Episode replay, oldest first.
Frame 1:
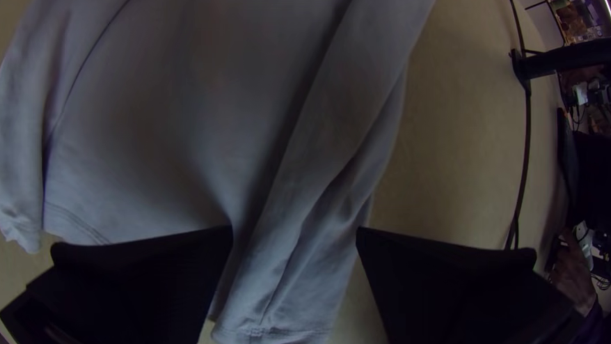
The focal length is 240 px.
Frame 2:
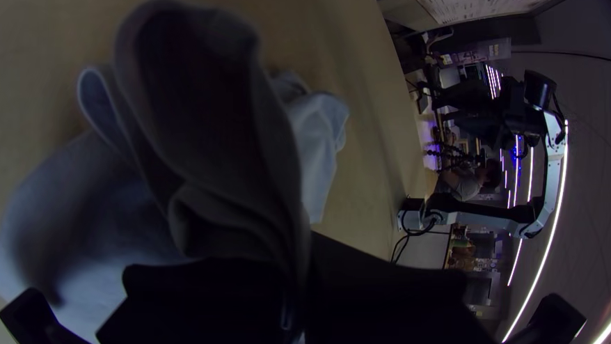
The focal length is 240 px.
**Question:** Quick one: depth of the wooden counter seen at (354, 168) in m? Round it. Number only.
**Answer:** 0.43

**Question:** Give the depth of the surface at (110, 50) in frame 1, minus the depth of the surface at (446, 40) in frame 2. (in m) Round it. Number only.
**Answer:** -2.84

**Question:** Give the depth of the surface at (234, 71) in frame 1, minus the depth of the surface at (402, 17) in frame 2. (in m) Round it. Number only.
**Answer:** -1.01

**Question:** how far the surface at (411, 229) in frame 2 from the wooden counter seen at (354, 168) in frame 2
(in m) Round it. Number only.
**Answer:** 0.30

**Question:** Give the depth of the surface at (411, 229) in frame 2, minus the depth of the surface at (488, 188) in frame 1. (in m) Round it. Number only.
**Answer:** 0.42

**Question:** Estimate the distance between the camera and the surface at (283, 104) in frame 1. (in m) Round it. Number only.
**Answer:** 0.13

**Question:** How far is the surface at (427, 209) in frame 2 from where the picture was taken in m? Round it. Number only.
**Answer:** 0.56

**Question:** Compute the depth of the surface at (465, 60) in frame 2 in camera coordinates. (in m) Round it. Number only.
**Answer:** 3.52

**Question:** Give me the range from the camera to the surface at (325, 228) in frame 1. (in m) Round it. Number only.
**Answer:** 0.13

